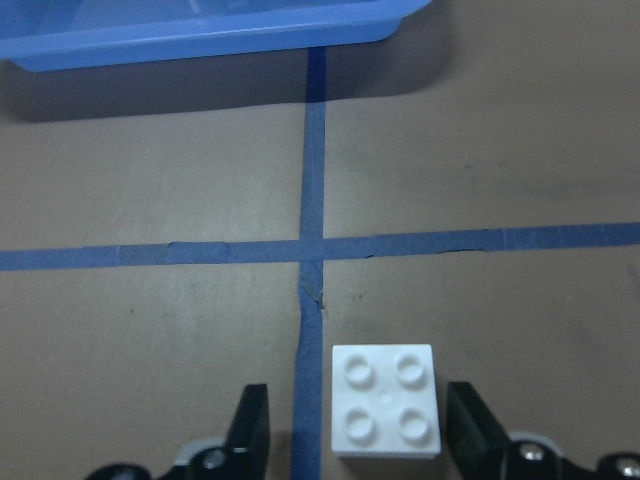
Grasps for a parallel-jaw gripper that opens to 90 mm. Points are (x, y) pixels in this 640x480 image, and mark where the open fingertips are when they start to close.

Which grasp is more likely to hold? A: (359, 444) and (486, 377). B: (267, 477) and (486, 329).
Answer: B

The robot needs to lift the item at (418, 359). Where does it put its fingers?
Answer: [[302, 404], [468, 403]]

